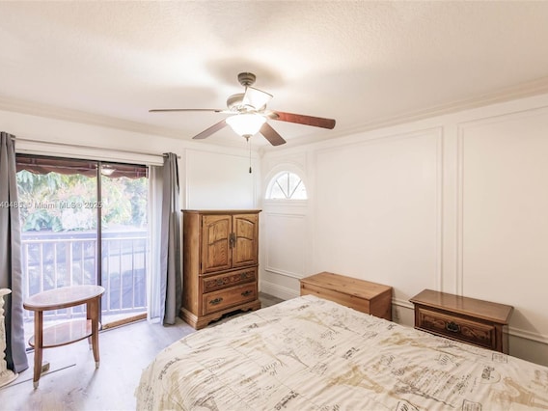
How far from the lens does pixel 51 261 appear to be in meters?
3.19

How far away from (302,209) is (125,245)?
7.76 ft

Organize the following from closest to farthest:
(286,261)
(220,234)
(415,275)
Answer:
(415,275) < (220,234) < (286,261)

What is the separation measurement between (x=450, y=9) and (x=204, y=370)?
7.23 feet

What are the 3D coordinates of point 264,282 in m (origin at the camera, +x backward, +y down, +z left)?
(-4.61, 1.28, 0.14)

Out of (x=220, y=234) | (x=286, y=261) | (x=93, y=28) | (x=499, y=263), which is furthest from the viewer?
(x=286, y=261)

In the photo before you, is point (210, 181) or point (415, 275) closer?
point (415, 275)

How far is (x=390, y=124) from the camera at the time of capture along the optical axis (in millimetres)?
2988

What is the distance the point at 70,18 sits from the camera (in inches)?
57.2

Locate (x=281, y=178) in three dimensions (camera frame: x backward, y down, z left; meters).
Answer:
(-4.42, -0.42, -0.13)

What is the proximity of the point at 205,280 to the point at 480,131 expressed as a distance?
326cm

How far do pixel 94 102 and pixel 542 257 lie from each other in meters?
4.09

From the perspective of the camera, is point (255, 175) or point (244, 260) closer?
point (244, 260)

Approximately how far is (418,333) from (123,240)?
133 inches

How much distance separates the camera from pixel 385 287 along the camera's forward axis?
3012 millimetres

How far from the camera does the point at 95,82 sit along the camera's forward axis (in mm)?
2203

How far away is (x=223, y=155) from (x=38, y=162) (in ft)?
6.82

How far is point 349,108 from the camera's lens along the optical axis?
106 inches

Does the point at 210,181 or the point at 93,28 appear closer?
the point at 93,28

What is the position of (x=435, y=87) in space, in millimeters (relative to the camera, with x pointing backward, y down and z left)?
(-2171, -959, -1316)

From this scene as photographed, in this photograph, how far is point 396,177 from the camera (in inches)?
117

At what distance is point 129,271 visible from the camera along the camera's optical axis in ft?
12.1

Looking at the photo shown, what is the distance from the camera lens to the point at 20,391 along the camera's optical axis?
230cm
